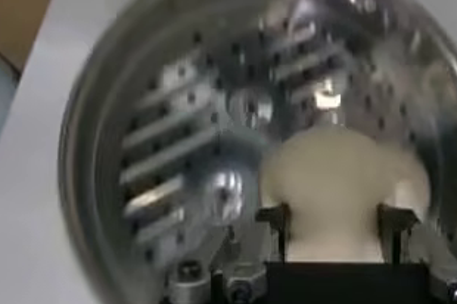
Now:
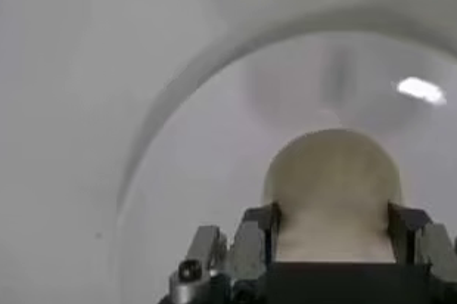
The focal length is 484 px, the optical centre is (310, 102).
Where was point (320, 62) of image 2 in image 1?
out of view
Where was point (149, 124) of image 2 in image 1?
out of view
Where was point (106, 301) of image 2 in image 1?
out of view
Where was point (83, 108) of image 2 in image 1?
out of view
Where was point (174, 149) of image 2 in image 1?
out of view
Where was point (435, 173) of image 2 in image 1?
out of view
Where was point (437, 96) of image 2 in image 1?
out of view
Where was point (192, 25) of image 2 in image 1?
out of view
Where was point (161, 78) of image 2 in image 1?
out of view
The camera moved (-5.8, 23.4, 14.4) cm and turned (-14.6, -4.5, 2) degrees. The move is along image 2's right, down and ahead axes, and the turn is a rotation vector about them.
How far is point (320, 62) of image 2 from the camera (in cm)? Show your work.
In image 1: out of view, so can't triangulate
Depth by eye ≈ 36.2 cm
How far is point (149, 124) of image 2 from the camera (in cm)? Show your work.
In image 1: out of view, so can't triangulate
Depth by eye ≈ 36.0 cm
